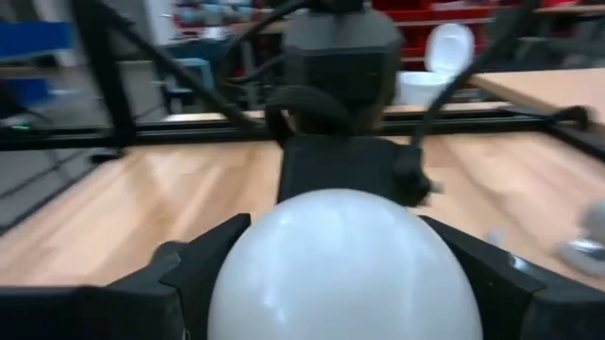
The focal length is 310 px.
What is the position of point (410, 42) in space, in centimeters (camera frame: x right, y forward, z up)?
(97.3, 271.8, 115.3)

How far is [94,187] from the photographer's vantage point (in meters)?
0.411

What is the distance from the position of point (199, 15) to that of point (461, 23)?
2.169 meters

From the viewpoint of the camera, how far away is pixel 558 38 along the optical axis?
109.21 inches

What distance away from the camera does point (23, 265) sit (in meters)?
0.281

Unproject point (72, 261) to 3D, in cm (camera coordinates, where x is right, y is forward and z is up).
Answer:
(-21.8, 28.4, -8.6)

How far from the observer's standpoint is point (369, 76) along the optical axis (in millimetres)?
163

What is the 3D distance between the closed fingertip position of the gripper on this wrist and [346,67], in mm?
87

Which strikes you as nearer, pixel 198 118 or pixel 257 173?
pixel 257 173

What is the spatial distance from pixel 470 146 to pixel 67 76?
4308 mm

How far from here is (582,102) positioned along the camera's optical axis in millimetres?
563

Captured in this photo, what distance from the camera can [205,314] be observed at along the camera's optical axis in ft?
0.219

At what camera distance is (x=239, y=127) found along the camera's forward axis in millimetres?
516

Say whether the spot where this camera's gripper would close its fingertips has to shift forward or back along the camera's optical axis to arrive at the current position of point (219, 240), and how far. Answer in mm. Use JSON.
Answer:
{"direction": "back", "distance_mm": 30}

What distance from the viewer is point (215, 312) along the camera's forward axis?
2.71 inches

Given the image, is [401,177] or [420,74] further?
[420,74]

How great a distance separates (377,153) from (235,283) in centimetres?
9.1

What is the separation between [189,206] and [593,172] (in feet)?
1.613

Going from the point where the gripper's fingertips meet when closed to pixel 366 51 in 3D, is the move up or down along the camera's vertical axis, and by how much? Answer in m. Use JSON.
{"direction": "up", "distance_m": 0.080}

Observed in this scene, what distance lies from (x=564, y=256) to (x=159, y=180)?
45.5cm

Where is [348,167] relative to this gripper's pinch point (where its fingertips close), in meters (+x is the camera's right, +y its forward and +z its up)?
(0.010, 0.027, 0.020)

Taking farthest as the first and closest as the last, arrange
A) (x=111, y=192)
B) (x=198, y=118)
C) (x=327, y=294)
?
(x=198, y=118) > (x=111, y=192) > (x=327, y=294)

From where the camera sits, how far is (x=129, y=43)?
445 mm

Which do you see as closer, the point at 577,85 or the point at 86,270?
the point at 86,270

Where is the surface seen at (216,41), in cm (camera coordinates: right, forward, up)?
(-56.7, 200.5, 85.6)

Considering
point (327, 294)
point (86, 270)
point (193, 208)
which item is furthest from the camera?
point (193, 208)

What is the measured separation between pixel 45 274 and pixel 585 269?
1.493 feet
